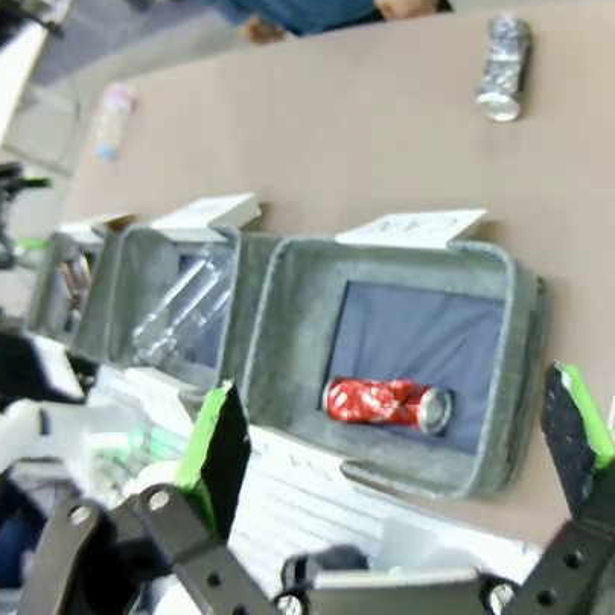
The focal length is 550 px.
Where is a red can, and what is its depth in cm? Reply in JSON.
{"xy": [385, 404], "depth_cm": 54.9}
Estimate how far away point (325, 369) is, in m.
0.646
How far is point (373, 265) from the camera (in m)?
0.639
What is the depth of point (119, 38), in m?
3.132
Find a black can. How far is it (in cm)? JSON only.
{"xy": [507, 66], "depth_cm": 57.6}
